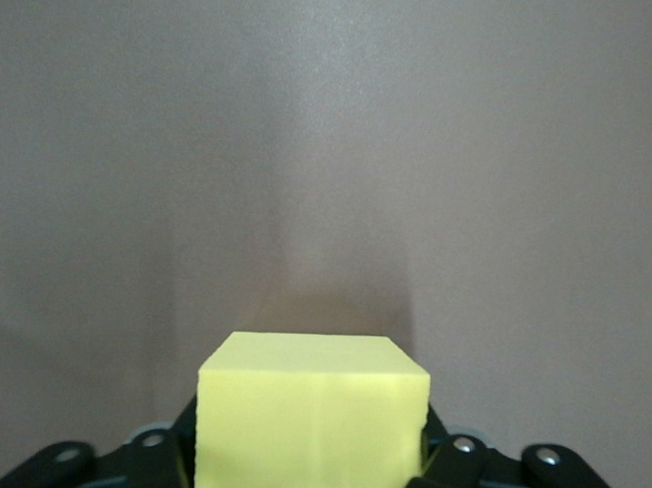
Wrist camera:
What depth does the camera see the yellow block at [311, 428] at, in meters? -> 0.106 m
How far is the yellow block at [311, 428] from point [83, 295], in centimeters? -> 11.0 cm
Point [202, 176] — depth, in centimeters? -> 17.2 cm
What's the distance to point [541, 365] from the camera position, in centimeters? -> 18.2 cm
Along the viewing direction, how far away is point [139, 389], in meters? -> 0.165 m
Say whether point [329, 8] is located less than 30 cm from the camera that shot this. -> yes
